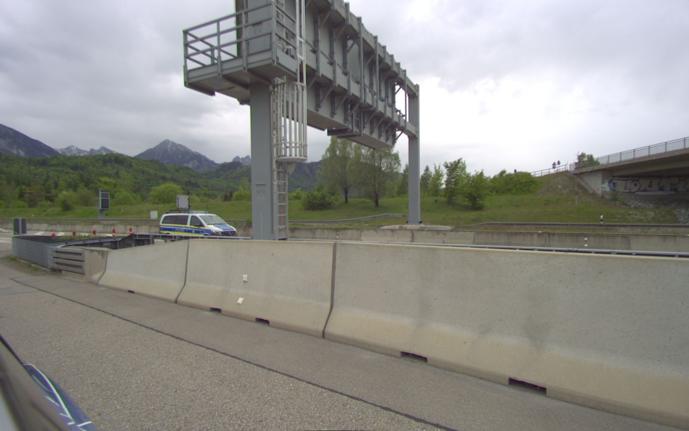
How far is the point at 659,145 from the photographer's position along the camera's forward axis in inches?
1584

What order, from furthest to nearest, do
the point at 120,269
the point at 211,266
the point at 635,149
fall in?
the point at 635,149 → the point at 120,269 → the point at 211,266

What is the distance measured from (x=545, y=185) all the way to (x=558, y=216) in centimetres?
1961

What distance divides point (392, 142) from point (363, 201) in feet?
136

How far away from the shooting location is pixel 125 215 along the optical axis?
226 ft

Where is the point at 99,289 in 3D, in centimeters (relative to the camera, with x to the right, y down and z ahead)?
(-544, 166, 812)

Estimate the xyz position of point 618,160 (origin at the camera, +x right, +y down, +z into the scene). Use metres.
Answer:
(36.61, -6.81, 46.86)

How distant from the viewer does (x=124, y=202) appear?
79.8m

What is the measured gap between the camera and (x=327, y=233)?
80.4ft

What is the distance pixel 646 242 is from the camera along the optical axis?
16.8 meters

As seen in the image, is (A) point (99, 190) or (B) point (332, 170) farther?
(A) point (99, 190)

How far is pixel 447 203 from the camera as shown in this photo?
5258 centimetres

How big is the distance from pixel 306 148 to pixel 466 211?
44518 millimetres

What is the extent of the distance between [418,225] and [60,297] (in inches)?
723

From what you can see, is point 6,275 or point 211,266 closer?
point 211,266

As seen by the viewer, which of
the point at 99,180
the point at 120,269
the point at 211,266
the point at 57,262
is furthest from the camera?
the point at 99,180

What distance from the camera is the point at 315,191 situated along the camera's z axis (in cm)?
5944

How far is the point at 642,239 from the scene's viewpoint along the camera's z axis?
16.9 metres

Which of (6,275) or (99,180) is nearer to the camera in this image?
(6,275)

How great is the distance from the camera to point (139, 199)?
7968 cm

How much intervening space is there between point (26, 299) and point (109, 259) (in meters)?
1.71

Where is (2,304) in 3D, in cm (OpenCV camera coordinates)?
(-639, 166, 680)

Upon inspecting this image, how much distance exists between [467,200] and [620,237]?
37.3 m
